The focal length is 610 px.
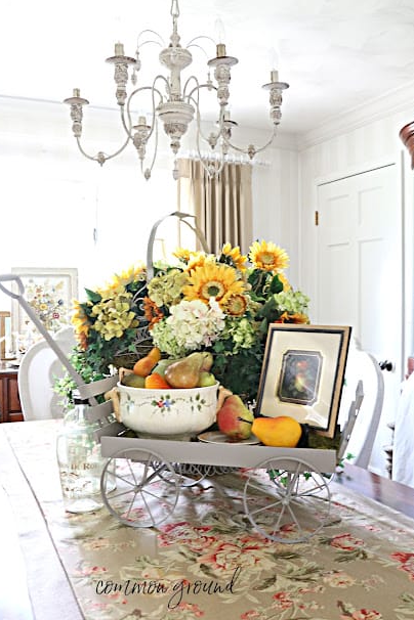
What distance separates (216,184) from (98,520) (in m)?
3.57

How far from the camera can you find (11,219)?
13.5 feet

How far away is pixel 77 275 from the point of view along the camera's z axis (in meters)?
4.30

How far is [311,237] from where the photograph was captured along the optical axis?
479cm

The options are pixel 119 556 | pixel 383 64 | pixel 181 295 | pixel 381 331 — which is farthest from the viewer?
pixel 381 331

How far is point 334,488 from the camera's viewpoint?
130cm

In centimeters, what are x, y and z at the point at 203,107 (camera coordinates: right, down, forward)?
(-2, -135, 408)

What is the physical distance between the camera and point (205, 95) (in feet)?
12.5

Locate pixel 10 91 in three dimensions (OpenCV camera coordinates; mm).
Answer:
(-1223, -1364, 3807)

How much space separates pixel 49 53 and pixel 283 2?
1.27 m

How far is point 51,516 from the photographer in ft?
3.70

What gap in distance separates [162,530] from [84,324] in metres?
0.45

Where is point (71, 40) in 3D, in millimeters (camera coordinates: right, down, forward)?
(-670, -1333, 3016)

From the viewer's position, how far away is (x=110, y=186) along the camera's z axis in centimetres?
432

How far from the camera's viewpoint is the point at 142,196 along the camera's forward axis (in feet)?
14.5

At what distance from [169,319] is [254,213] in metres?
3.69

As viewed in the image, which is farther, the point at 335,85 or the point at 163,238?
the point at 163,238

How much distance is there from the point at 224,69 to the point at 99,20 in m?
1.18

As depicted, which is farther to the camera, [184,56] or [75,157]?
[75,157]

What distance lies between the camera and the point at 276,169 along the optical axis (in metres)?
4.81

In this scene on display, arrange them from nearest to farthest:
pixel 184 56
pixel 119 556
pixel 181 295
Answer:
pixel 119 556, pixel 181 295, pixel 184 56

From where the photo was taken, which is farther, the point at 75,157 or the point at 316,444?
the point at 75,157

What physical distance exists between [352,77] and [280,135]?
1.23m
